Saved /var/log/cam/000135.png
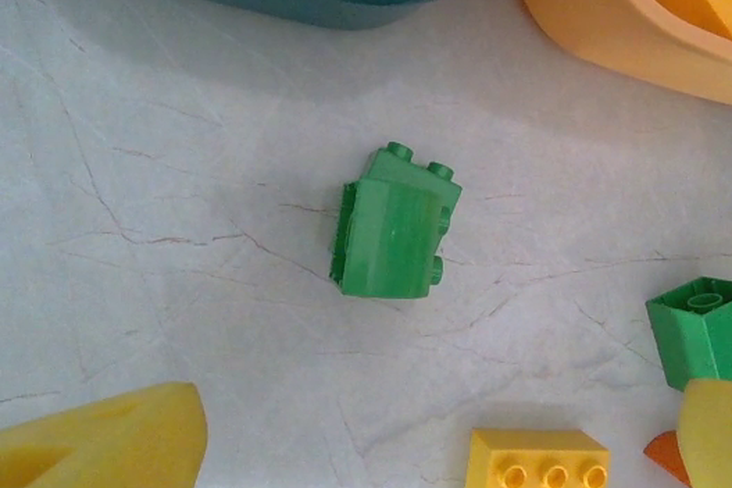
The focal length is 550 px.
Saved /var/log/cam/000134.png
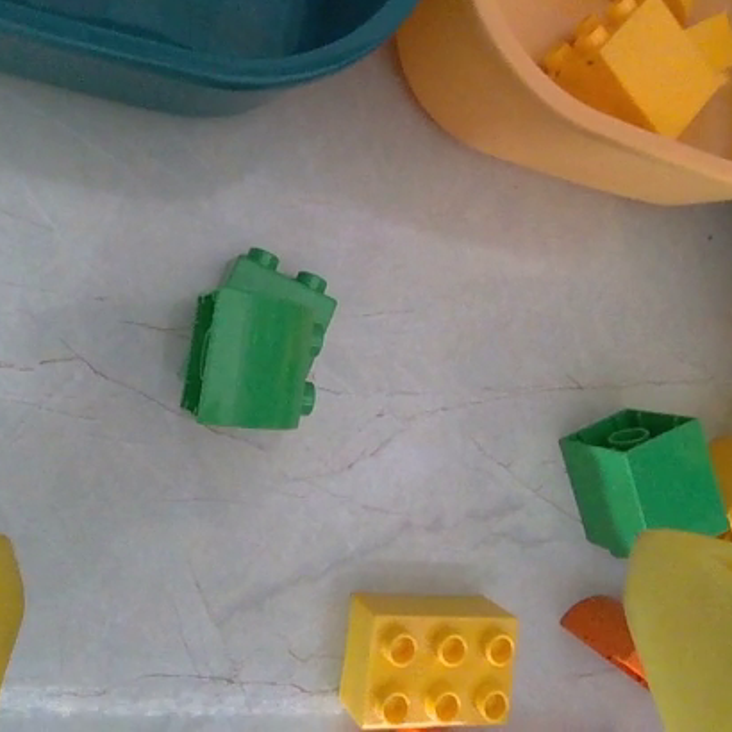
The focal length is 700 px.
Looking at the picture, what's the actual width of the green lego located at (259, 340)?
~1.3 inches.
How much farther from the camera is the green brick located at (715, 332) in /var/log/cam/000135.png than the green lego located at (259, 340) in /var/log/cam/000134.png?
1.2 inches.
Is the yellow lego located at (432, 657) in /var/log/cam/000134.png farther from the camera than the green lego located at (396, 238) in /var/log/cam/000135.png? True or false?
True.
